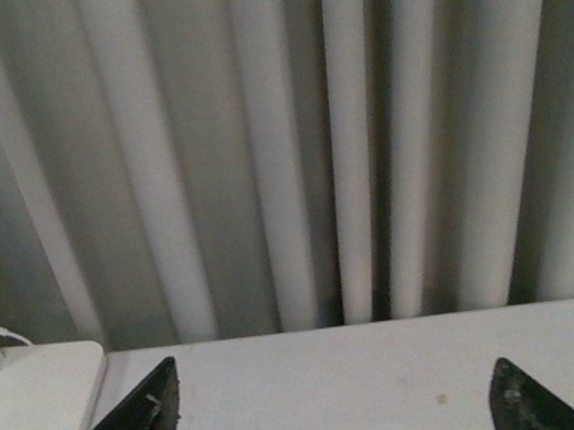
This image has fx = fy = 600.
What's the distance from my viewpoint to pixel 401,133?
(A) 11.4 inches (B) 18.0 inches
=> B
What's the distance from my viewpoint to pixel 565,279?
(A) 46.4 inches (B) 22.4 inches
=> B
What's the distance from my viewpoint to pixel 520,227?
(A) 22.4 inches (B) 9.4 inches (C) 14.5 inches (D) 34.6 inches
=> A
What's the distance from my viewpoint to pixel 235,388?
(A) 19.9 inches (B) 11.7 inches
=> A
What's the distance from my viewpoint to pixel 337,245?
(A) 21.6 inches (B) 14.2 inches (C) 50.0 inches (D) 32.8 inches
=> A
What's the distance from my viewpoint to pixel 102,9?
(A) 8.9 inches (B) 30.9 inches (C) 16.6 inches
=> C
